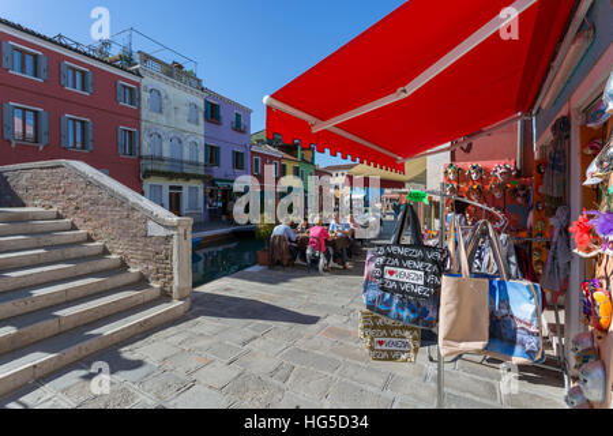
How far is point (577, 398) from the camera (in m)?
1.927
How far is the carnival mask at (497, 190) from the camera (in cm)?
511.7
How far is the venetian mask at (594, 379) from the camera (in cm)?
173.7
